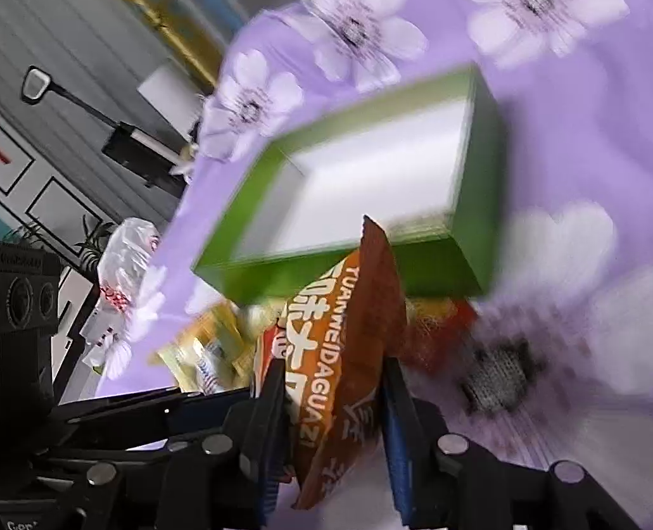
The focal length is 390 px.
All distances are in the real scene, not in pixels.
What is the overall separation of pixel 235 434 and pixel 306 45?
0.678m

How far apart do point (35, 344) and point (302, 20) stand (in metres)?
0.615

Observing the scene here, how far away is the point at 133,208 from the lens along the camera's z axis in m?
2.162

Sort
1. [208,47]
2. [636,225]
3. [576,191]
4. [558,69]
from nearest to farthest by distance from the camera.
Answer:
[636,225] < [576,191] < [558,69] < [208,47]

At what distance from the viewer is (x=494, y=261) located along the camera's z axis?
0.249 m

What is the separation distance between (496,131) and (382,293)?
0.252m

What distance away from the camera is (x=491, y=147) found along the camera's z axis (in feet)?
0.907

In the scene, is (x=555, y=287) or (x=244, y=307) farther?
(x=244, y=307)

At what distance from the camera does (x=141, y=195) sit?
2030mm

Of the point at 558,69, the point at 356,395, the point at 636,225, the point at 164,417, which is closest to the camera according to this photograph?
the point at 356,395

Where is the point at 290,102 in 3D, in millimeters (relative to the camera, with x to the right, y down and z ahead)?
(-71, -314, 706)

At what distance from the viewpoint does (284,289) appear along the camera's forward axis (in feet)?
1.071

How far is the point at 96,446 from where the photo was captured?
138 mm

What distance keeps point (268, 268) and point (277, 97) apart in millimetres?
535

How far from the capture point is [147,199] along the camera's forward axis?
204.5 cm

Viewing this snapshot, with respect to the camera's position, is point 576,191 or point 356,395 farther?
point 576,191

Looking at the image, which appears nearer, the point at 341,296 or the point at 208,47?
the point at 341,296

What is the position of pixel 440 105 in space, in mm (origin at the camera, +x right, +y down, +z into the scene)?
(108, -154, 340)

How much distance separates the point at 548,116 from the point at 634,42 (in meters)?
0.166

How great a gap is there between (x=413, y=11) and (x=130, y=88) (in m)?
1.382

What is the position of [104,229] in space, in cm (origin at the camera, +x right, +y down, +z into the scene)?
(-148.9, -24.3, 229.2)

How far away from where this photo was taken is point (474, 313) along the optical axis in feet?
0.768

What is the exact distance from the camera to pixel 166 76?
1123mm
